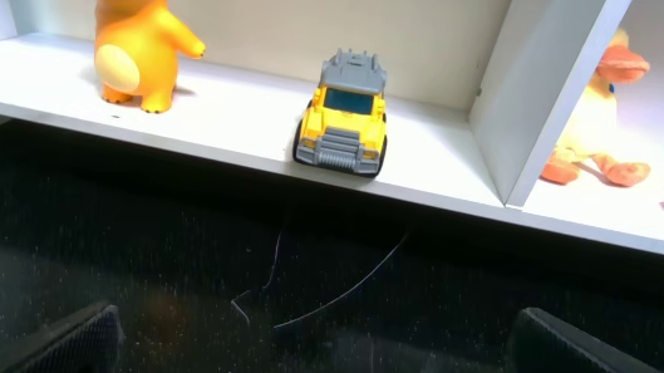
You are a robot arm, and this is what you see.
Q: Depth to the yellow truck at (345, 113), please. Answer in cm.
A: 26.8 centimeters from the camera.
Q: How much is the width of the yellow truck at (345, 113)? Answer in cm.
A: 5.2 centimeters wide.
